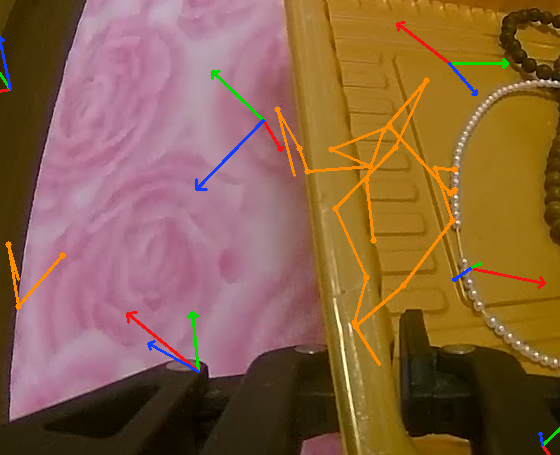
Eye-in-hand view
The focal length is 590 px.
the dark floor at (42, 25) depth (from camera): 59.8 inches
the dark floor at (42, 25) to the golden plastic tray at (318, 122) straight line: 64.5 inches
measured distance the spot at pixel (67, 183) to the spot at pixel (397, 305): 8.7 inches
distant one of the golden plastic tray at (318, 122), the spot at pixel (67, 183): the spot at pixel (67, 183)
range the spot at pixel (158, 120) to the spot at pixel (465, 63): 6.8 inches
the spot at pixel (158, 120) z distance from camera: 12.9 inches
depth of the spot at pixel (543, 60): 10.5 inches
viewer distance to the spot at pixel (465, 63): 10.2 inches
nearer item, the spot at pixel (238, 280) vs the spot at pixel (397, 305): the spot at pixel (397, 305)
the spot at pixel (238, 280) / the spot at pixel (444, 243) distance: 3.9 inches
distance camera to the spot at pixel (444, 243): 8.0 inches
